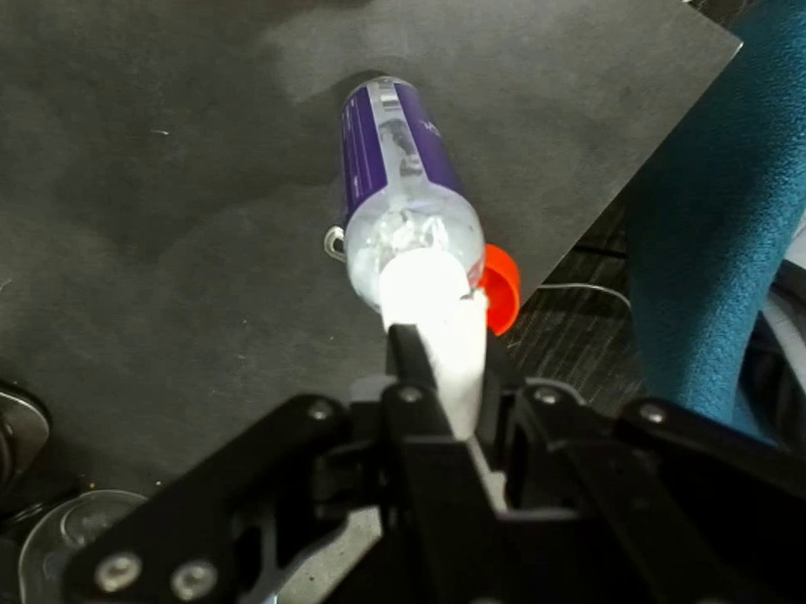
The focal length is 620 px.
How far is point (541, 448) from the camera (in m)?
0.116
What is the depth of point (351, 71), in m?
0.330
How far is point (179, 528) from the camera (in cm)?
8.8
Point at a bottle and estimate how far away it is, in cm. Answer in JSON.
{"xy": [413, 231], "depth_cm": 17.8}
